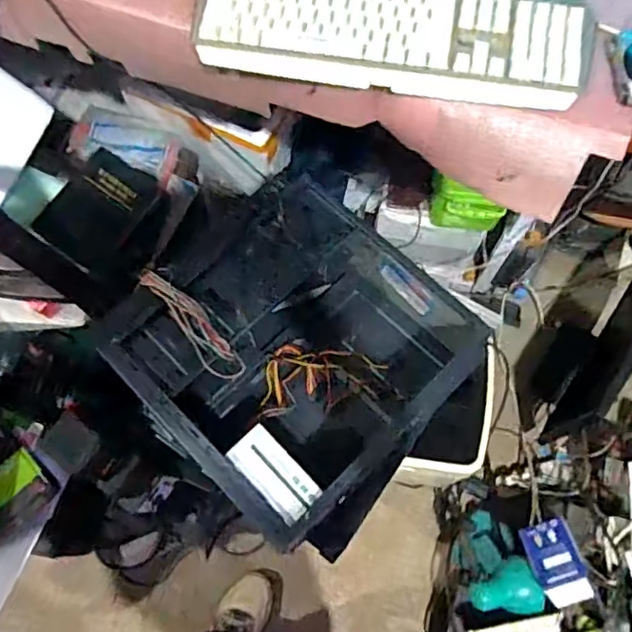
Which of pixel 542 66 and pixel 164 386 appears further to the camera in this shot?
pixel 164 386

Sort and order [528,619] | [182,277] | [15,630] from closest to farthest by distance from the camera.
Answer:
1. [182,277]
2. [528,619]
3. [15,630]

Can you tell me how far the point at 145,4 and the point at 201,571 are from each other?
1.066 metres

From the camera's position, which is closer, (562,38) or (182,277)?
(562,38)

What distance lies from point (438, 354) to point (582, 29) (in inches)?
19.03

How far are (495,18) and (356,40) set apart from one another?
14.9cm

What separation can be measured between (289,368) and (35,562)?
2.381 feet

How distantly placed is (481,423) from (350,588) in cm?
45.9

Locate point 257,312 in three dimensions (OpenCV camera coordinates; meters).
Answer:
(-0.081, -0.005, 0.806)

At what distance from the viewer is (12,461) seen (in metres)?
0.893

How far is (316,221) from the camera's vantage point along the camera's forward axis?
2.723 feet

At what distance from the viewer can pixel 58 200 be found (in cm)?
94.3

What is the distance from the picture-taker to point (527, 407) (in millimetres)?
1332

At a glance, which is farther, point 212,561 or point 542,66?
point 212,561

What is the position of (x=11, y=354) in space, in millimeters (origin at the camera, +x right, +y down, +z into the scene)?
(-633, 81, 1212)

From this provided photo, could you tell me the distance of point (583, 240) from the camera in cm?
138.8

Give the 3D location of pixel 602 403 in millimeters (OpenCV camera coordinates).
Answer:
(627, 192, 1279)

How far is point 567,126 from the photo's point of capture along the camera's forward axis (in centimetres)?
61.3

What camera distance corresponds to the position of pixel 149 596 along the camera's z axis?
3.970 ft

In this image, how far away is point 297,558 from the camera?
1219 millimetres

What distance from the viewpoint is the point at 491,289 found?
54.16 inches

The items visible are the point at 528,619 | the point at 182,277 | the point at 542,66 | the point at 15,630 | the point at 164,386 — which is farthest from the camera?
the point at 15,630

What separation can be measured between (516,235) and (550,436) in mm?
443
